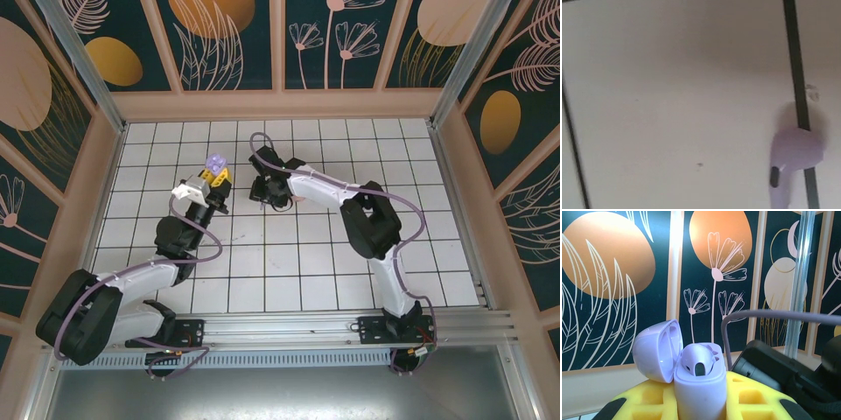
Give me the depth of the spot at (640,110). Estimated at 156 millimetres.
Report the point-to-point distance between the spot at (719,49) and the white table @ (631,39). Approximately 36 millimetres.
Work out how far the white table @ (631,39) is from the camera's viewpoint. It's roughly 151 millimetres from the lens.
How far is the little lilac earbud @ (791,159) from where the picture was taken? Maybe 129 millimetres.
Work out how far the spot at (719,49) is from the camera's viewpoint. Estimated at 135 millimetres.
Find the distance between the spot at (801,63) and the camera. Approximately 123 millimetres.
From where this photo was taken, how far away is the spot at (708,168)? 148 millimetres, roughly.
